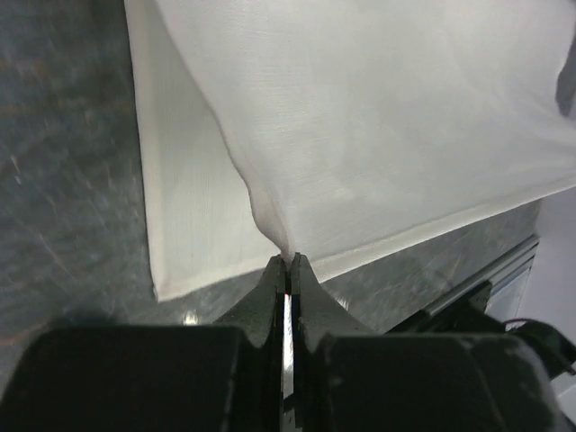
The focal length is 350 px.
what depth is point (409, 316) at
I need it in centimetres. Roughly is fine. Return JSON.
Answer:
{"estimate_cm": 47}
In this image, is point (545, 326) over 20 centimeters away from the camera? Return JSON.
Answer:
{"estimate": true}
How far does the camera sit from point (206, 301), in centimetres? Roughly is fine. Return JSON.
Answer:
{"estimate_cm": 26}
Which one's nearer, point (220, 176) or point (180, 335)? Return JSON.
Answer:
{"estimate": "point (180, 335)"}
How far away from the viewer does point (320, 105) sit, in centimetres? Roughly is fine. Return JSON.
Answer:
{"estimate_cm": 25}
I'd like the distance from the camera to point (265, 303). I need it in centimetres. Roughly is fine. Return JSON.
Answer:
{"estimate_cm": 9}
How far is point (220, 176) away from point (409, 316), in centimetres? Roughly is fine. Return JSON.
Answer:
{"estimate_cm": 35}
